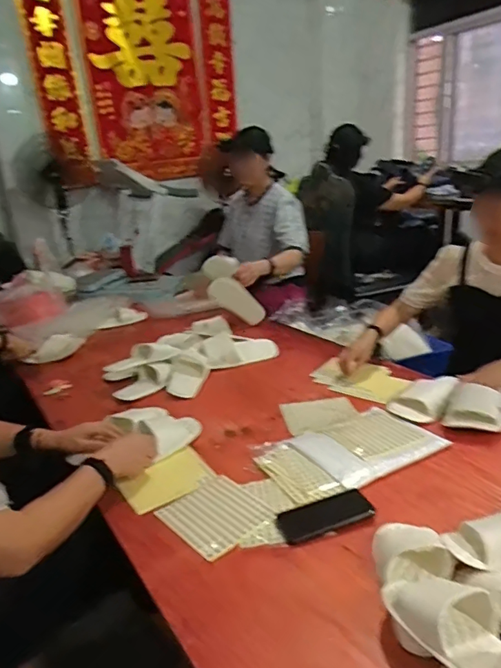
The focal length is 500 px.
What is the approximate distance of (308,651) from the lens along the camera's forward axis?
2.113 feet

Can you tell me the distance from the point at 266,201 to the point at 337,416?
4.467 feet

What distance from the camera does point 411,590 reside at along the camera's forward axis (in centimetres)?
66.0

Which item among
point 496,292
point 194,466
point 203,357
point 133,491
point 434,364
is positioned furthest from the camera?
point 434,364

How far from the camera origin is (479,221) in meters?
1.246

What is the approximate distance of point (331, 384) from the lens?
1390 millimetres

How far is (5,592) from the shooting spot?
825 millimetres

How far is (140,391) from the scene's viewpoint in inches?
55.16

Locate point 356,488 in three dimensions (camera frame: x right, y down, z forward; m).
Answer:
(0.194, 0.282, 0.920)

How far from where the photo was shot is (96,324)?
196.2 centimetres

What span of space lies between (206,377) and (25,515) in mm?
735

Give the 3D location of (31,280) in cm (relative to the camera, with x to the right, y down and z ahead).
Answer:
(-95.2, -23.4, 218.5)

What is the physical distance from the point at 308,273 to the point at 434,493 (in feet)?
5.935

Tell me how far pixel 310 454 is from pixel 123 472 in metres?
0.374

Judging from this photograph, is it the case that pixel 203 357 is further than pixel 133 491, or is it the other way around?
pixel 203 357

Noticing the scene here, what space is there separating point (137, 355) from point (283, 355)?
436mm

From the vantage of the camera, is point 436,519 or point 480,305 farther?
point 480,305

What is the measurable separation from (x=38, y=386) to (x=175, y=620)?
0.957 metres

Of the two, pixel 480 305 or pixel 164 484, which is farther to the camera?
pixel 480 305

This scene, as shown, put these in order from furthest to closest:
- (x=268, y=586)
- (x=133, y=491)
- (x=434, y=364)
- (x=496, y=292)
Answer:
(x=434, y=364)
(x=496, y=292)
(x=133, y=491)
(x=268, y=586)

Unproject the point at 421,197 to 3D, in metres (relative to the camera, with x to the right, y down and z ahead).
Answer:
(0.906, -0.724, 2.668)

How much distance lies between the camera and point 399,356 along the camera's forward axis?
70.11 inches

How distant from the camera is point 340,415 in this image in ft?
3.780
